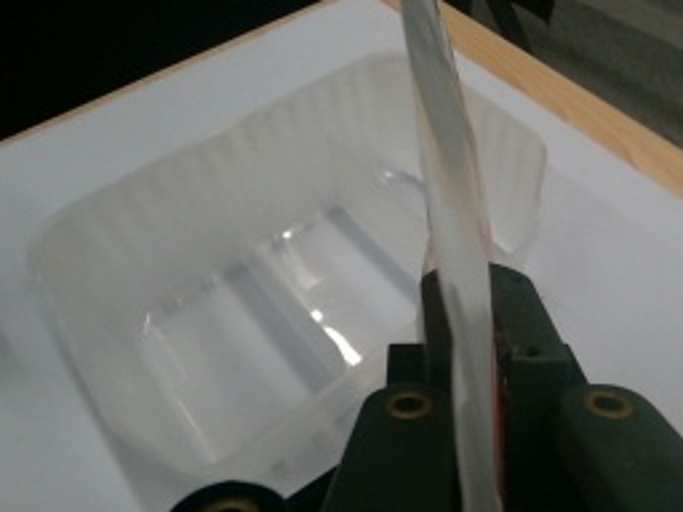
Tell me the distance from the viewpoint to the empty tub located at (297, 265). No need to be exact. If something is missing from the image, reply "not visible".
38 centimetres
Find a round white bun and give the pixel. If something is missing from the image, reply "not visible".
not visible
